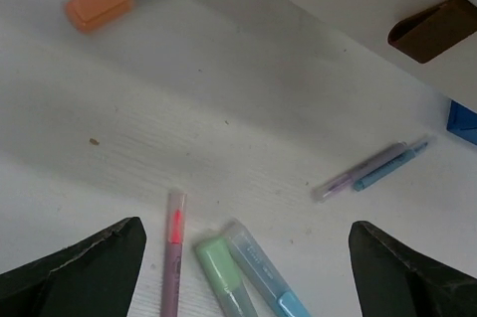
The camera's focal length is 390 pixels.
Does the green highlighter near (229,295) lie closer than 10 cm to the tips of the claw?
[a] No
[b] Yes
a
How far forward until the jaws are level with the blue highlighter near (269,280)?
[a] 3.8 cm
[b] 2.1 cm
[c] 6.7 cm
[d] 1.2 cm
c
Which do the jaws come closer to, the pink pen near (172,275) or the brown drawer handle near (438,27)?
[a] the pink pen
[b] the brown drawer handle
b
How far to the left or right of where the gripper is pointing is the blue highlighter near (269,280)?
1.3 cm to the right
